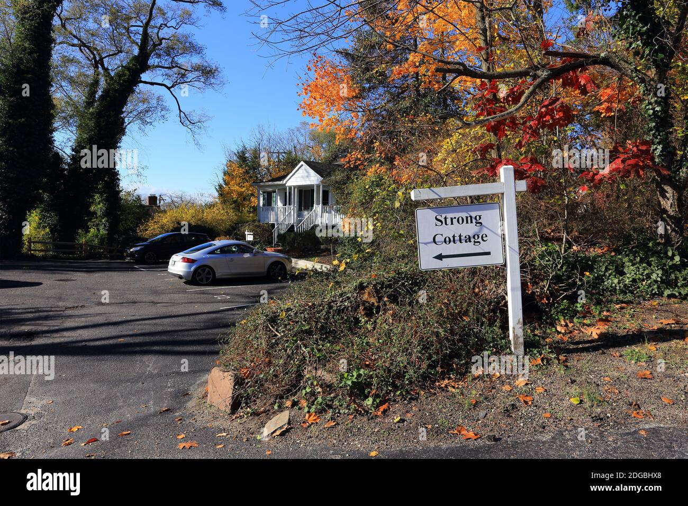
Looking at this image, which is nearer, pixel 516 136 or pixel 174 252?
pixel 516 136

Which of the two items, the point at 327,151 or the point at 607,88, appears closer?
the point at 607,88

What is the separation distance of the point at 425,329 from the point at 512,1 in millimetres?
7230

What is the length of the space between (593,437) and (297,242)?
20.7 meters

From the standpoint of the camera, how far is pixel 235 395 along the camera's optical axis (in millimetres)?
5227

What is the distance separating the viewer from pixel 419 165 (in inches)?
276

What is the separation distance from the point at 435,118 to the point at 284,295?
226 inches

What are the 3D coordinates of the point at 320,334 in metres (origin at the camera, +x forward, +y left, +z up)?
(5.63, 0.28, -0.97)

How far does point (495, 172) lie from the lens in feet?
21.8

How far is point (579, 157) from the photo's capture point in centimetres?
874

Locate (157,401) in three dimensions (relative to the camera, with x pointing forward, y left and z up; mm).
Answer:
(5852, 2317, -1850)

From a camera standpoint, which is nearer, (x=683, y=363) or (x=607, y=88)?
(x=683, y=363)

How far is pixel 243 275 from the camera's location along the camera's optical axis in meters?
15.5

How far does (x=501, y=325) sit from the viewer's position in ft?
18.5

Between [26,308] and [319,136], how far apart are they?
4737 centimetres

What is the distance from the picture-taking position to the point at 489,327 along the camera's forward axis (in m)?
5.44

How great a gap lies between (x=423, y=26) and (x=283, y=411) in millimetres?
9575

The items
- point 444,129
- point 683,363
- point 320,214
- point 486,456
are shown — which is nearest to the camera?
point 486,456

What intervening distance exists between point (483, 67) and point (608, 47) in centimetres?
222

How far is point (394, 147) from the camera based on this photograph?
979 centimetres

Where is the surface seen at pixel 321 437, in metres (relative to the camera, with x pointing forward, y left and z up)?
(4.32, 0.21, -1.70)

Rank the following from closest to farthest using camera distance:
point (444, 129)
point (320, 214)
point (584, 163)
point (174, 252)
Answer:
point (584, 163)
point (444, 129)
point (174, 252)
point (320, 214)
